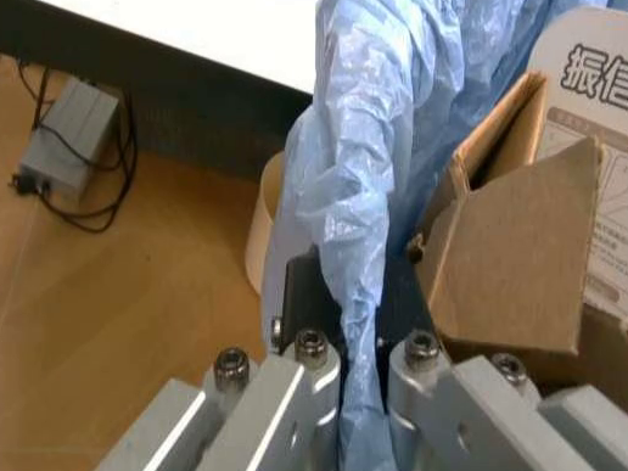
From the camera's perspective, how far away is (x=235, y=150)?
1.11 metres

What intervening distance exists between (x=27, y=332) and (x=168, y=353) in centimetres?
27.6

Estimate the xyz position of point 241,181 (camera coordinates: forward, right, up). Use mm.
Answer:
(1167, -213, 118)

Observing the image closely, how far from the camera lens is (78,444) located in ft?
2.44

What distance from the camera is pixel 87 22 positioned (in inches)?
7.45

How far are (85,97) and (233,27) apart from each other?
1.00m

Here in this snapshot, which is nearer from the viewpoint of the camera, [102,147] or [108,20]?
[108,20]

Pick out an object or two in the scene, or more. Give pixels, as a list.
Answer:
- blue bag (381, 197)
- printed cardboard box (533, 213)

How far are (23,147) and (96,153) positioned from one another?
0.548 feet

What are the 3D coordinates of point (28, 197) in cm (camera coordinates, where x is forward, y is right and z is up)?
(90.7, -66.3, 6.6)

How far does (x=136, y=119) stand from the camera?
105.9cm

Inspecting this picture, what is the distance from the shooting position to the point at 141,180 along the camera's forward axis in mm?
1042

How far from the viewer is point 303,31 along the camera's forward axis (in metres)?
0.22

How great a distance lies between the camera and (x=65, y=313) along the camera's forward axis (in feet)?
2.74

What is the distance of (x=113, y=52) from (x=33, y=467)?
29.70 inches

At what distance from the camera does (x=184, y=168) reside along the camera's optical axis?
3.636ft

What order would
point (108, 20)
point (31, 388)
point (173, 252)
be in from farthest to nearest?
point (173, 252)
point (31, 388)
point (108, 20)

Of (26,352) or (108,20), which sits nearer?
(108,20)
